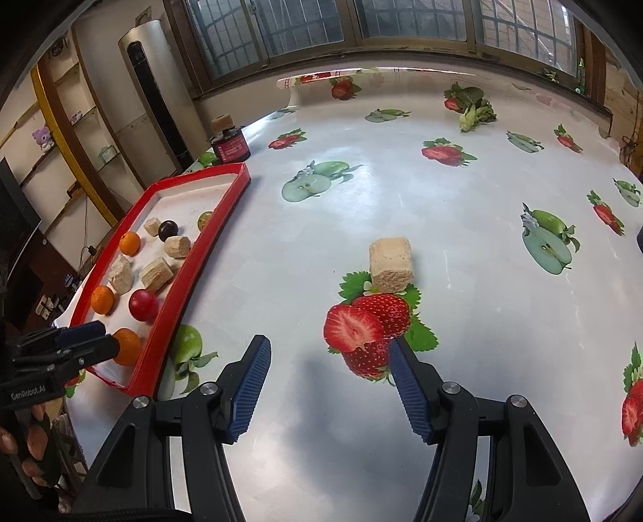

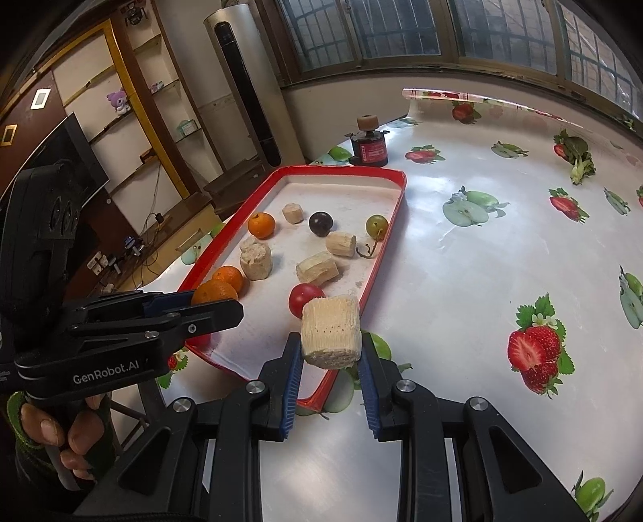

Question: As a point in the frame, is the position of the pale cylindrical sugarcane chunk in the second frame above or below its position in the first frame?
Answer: below

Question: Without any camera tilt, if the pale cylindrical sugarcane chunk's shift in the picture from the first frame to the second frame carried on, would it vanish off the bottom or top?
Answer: bottom

